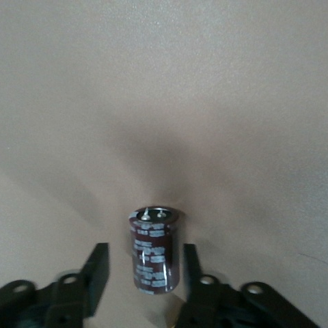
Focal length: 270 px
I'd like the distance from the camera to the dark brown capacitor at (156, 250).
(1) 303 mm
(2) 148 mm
(2)
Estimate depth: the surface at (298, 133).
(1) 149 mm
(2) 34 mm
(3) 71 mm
(1)
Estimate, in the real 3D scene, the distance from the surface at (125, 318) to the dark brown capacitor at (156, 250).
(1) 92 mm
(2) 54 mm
(1)
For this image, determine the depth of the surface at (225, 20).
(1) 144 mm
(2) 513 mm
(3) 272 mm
(1)
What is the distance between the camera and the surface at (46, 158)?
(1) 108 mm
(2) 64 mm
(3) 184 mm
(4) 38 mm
(3)
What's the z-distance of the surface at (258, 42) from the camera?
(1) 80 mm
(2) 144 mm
(2)
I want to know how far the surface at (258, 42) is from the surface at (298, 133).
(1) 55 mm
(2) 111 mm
(1)
